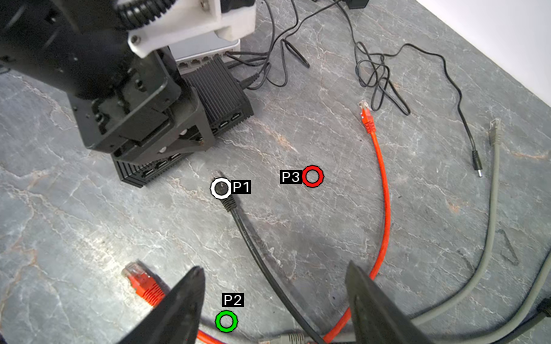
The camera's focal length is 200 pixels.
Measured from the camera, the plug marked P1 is 8.7 inches away.
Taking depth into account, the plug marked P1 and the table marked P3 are 4.3 inches apart.
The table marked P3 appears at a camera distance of 10.0 inches.
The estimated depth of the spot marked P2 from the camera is 7.9 inches.
